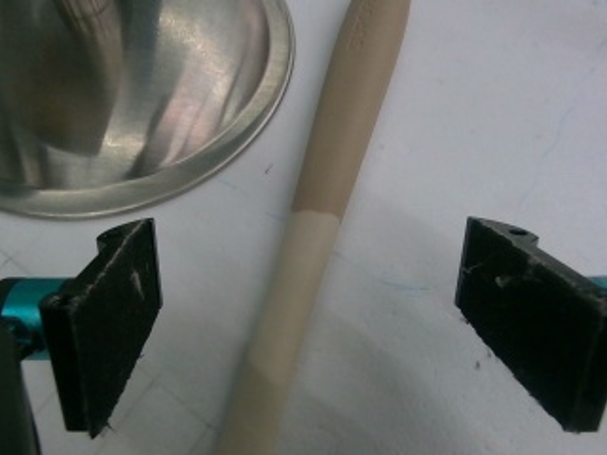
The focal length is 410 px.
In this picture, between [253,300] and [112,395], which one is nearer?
[112,395]

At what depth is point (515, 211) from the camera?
14.0 centimetres

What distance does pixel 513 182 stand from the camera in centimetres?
14.4

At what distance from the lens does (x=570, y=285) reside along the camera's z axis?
0.227 ft

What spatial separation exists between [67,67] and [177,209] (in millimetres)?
68

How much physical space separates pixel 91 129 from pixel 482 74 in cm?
14.4

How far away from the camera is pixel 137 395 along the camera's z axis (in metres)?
0.11

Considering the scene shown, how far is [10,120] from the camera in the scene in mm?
131

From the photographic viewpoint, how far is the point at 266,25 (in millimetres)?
155

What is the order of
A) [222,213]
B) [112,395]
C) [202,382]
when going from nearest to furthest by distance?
1. [112,395]
2. [202,382]
3. [222,213]

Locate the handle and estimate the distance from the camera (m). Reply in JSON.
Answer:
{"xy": [310, 249], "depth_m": 0.116}

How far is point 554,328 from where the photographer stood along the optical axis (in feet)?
0.24

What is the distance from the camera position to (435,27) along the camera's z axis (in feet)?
0.56

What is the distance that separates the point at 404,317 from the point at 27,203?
0.396 feet

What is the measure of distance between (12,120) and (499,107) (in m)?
0.17

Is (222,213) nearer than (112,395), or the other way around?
(112,395)

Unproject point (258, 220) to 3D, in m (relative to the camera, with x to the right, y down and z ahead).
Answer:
(-0.014, -0.002, 0.129)

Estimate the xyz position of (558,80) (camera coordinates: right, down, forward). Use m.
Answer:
(0.096, -0.056, 0.164)
